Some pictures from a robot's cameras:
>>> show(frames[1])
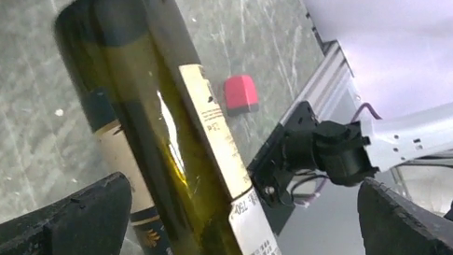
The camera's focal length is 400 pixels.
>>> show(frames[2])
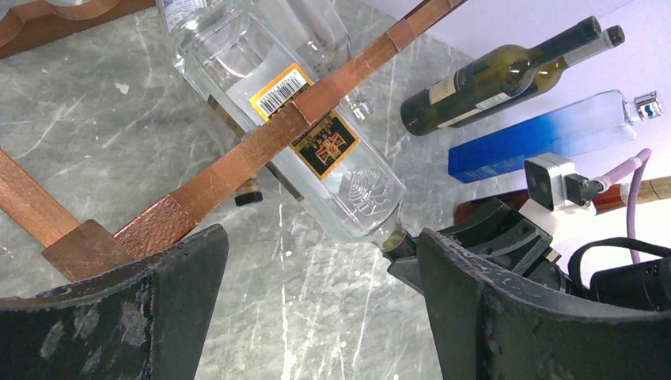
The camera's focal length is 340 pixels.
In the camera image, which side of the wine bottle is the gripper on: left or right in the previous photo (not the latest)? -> right
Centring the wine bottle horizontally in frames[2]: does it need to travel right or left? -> left
